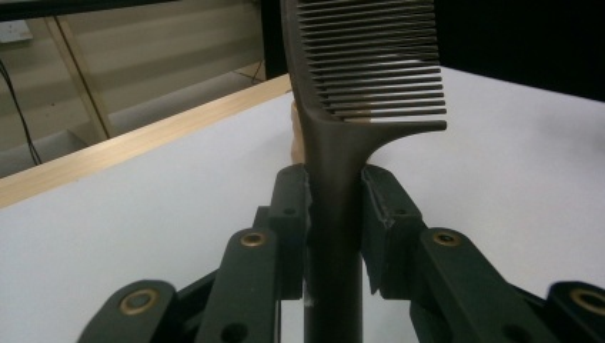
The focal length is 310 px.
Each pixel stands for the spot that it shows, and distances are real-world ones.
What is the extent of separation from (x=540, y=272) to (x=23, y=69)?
1.461m

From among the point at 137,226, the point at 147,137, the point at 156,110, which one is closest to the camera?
the point at 137,226

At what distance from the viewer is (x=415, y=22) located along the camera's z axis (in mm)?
95

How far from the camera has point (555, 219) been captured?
0.923ft

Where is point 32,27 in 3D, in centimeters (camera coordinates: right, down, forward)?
(-90.1, -47.8, 102.5)

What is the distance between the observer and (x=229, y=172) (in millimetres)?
329

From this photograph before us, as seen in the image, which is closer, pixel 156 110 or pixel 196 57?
pixel 196 57

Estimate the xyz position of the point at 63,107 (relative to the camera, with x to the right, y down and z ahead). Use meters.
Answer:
(-0.922, -0.246, 1.182)

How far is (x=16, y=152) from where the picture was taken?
3.693ft

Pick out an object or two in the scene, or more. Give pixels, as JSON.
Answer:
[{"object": "comb", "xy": [357, 107]}]

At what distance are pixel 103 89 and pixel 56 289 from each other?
130.5 centimetres

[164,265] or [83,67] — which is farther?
[83,67]

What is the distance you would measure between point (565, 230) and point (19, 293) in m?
0.437

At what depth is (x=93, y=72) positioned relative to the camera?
3.997 ft

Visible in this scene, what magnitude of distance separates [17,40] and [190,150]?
3.596 ft

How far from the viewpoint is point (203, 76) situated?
1595mm

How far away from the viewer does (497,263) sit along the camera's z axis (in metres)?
0.243

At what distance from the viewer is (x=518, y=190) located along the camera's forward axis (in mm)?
313
